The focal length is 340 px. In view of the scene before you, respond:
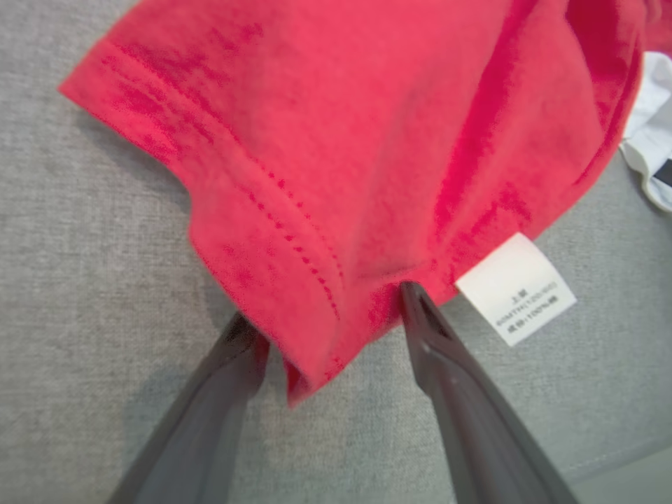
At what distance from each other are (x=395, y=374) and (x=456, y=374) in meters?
0.059

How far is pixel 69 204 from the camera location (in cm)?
9.6

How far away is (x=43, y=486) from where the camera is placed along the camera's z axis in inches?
3.25

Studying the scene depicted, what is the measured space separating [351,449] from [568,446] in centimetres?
10.3

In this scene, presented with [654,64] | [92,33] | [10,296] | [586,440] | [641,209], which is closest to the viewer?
[10,296]

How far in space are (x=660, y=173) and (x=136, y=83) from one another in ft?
0.829

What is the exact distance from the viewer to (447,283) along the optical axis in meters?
0.114

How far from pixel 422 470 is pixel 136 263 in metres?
0.120

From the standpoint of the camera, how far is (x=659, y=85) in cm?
17.2

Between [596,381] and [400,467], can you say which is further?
[596,381]

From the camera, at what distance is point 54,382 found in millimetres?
88

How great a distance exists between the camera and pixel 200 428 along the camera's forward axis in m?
0.063

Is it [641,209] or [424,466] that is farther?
[641,209]

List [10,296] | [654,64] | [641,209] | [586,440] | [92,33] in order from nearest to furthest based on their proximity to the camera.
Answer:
[10,296] → [92,33] → [586,440] → [654,64] → [641,209]

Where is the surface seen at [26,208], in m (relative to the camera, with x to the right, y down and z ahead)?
(-0.084, -0.012, 0.093)

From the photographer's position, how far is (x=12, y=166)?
93 millimetres

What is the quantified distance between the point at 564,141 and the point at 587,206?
0.278 ft

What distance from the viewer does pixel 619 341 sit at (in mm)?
170

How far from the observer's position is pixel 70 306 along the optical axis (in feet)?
0.302

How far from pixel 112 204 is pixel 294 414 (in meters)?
0.085

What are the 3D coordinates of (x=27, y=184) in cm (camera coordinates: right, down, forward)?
(-8.5, -1.9, 9.4)

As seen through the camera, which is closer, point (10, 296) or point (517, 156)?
point (10, 296)

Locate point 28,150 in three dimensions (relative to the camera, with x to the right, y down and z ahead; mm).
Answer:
(-86, -28, 95)
